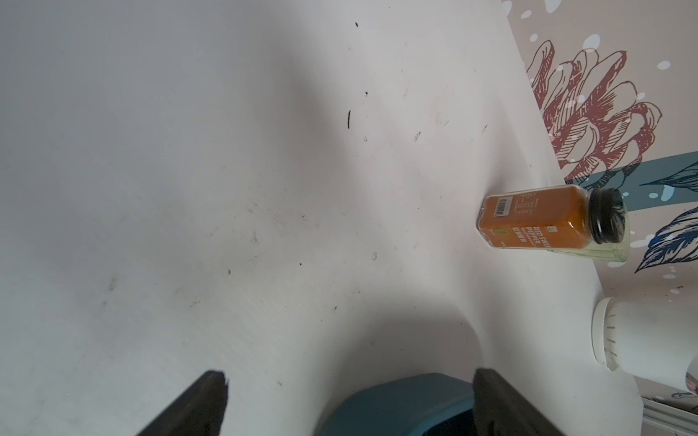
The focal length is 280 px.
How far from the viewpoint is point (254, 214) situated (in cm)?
16.5

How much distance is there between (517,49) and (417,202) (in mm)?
297

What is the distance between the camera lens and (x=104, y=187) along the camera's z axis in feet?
0.420

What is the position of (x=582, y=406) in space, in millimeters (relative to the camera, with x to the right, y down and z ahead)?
(374, 282, 444)

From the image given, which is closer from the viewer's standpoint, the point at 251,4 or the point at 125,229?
the point at 125,229

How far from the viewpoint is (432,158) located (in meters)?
0.263

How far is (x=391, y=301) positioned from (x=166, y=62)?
20.1 cm

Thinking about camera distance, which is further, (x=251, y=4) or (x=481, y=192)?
(x=481, y=192)

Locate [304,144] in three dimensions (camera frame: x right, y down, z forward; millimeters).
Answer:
(-30, -46, 188)

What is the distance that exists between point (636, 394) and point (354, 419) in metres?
0.858

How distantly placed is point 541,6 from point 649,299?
1.869 ft

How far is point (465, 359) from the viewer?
274 mm

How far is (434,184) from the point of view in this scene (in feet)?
0.862

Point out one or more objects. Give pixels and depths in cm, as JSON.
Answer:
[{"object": "box", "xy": [371, 415], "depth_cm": 16.0}, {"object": "orange spice jar", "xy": [554, 219], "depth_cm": 24.0}]

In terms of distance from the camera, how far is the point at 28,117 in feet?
0.381

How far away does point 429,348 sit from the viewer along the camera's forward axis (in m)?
0.245

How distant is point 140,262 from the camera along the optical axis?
13.4 cm

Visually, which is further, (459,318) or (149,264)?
(459,318)
